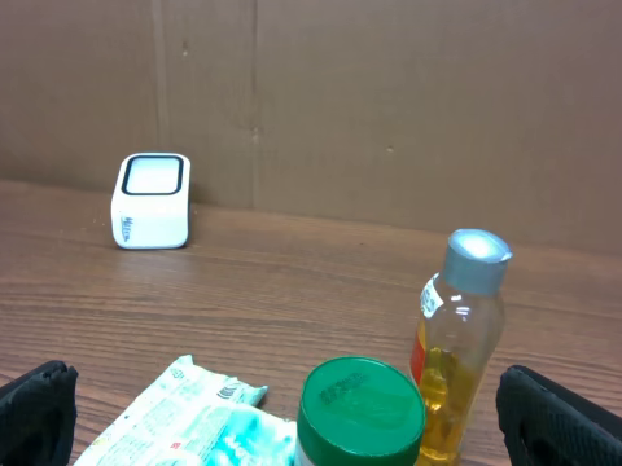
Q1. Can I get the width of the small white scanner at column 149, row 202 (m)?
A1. Probably around 0.089 m.

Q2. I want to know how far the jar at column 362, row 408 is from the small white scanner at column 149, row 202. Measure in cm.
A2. Estimated: 38.0 cm.

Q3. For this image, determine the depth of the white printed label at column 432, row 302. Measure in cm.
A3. Roughly 22.9 cm.

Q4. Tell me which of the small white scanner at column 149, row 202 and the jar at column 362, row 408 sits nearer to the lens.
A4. The jar is nearer the lens.

